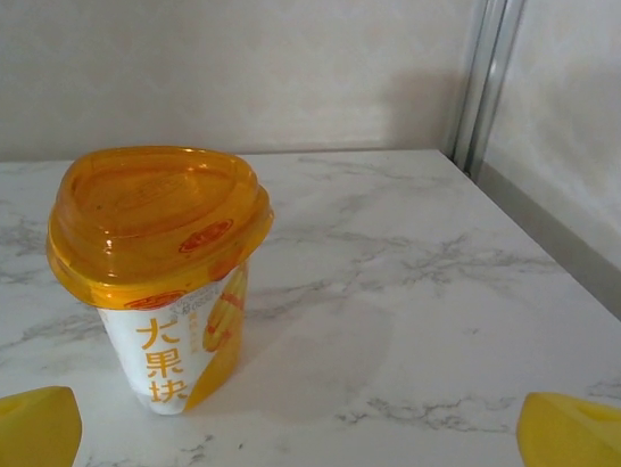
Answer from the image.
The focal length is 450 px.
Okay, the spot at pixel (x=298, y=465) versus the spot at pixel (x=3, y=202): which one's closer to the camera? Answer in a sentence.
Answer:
Between the spot at pixel (x=298, y=465) and the spot at pixel (x=3, y=202), the one that comes first in depth is the spot at pixel (x=298, y=465).
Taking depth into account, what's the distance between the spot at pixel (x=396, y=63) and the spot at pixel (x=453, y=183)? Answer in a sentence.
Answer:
The spot at pixel (x=453, y=183) lies at a distance from the spot at pixel (x=396, y=63) of about 0.147m.
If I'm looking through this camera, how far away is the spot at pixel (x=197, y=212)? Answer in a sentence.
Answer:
The camera is separated from the spot at pixel (x=197, y=212) by 0.185m.
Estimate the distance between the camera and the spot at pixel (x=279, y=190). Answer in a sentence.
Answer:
The range from the camera to the spot at pixel (x=279, y=190) is 0.433m.
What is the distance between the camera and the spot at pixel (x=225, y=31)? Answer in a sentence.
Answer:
In this image, the depth of the spot at pixel (x=225, y=31) is roughly 0.441m.
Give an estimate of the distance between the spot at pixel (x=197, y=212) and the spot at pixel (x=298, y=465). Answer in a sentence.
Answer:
The spot at pixel (x=197, y=212) and the spot at pixel (x=298, y=465) sit about 0.125m from each other.
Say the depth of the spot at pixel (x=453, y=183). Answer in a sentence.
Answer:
The distance between the lens and the spot at pixel (x=453, y=183) is 0.469m.
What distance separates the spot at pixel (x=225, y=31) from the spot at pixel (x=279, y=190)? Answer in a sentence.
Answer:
The straight-line distance between the spot at pixel (x=225, y=31) and the spot at pixel (x=279, y=190) is 0.167m.
